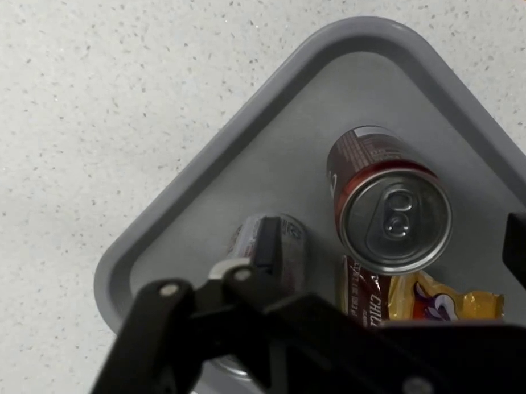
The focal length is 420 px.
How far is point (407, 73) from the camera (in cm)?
27.3
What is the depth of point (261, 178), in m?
0.295
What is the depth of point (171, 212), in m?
0.291
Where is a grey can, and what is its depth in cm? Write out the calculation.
Position in the image: (393, 214)
Edges: (334, 208), (443, 189)
Apparent span = √((443 − 334)² + (208 − 189)²) = 111 px
Physical span ≈ 5.1 cm
Depth = focal length × physical span ÷ apparent span = 420 × 5.1 ÷ 111 = 19.3 cm
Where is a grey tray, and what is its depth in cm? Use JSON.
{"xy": [365, 74], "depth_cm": 27.4}
